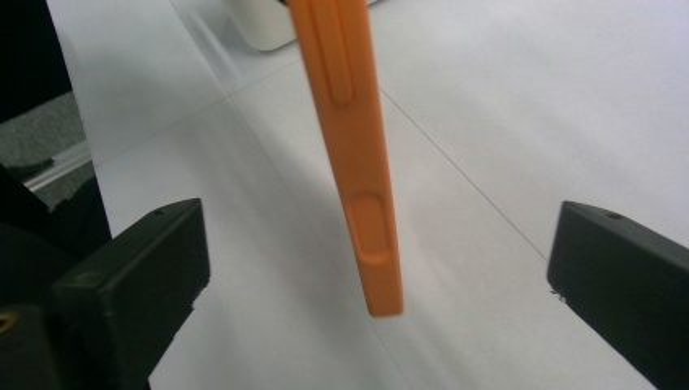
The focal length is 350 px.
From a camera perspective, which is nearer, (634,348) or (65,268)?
(634,348)

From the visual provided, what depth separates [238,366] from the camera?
0.569 ft

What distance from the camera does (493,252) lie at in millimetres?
183

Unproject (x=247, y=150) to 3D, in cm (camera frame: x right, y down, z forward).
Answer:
(-6.4, -3.0, 23.7)

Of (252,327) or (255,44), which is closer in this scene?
(252,327)

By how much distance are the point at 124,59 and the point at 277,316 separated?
0.262 m

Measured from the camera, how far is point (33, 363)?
47 millimetres

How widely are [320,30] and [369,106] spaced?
0.64 inches

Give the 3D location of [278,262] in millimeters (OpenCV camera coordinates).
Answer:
(-36, 38, 197)

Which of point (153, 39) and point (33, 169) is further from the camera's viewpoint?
point (33, 169)

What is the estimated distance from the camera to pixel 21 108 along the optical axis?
881 millimetres

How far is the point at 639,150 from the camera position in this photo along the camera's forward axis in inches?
7.90

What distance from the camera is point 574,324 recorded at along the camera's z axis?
163 mm

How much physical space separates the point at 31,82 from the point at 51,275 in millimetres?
901

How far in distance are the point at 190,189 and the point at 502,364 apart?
20.1 centimetres

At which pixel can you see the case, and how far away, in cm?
(345, 138), 7.2 cm

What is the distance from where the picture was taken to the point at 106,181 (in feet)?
0.785

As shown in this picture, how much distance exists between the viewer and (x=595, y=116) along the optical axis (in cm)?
21.5
